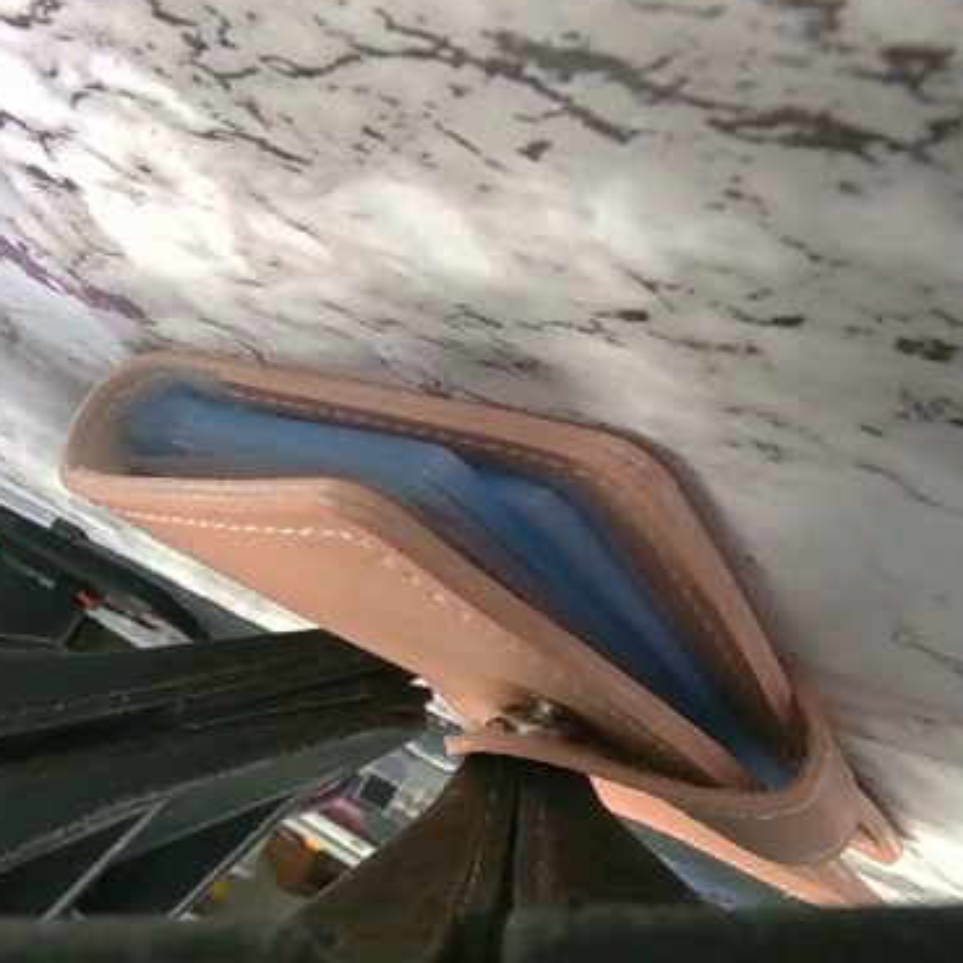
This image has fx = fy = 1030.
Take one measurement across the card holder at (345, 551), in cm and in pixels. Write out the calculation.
True span ≈ 9.1 cm
Edges: (90, 398), (823, 714)
Apparent span = √((823 − 90)² + (714 − 398)²) = 798 px
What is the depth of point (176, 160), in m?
0.078
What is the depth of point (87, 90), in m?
0.074
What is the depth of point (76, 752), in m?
0.136
